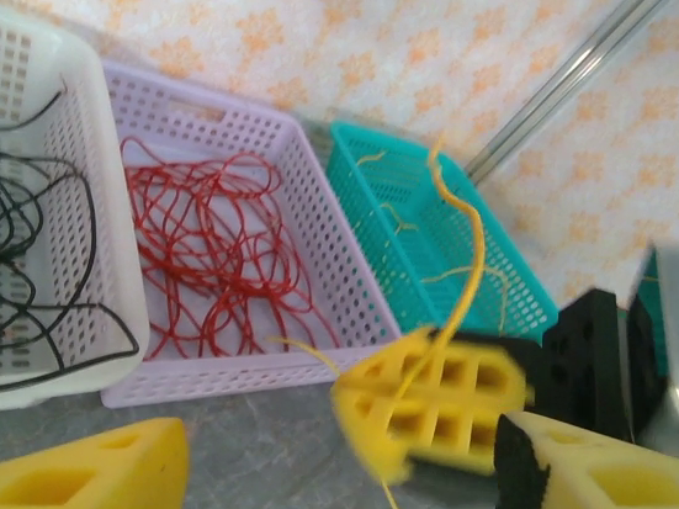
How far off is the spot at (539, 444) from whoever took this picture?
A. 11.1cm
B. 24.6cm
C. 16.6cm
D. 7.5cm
D.
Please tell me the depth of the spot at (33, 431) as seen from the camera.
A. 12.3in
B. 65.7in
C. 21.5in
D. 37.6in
A.
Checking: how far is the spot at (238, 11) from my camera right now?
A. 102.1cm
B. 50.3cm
B.
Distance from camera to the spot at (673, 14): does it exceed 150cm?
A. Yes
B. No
B.
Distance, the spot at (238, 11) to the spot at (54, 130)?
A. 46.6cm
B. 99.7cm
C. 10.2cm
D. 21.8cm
D.
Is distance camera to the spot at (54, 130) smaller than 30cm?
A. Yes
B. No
B.
